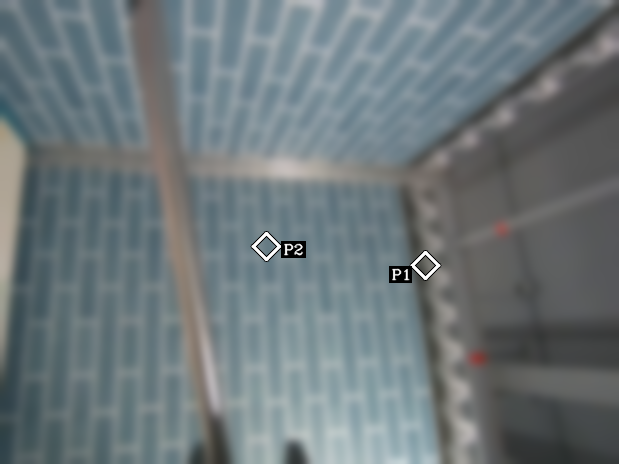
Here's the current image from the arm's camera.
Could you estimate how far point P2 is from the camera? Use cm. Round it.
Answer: 73 centimetres
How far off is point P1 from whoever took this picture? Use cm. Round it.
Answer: 86 centimetres
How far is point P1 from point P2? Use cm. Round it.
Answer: 39 centimetres
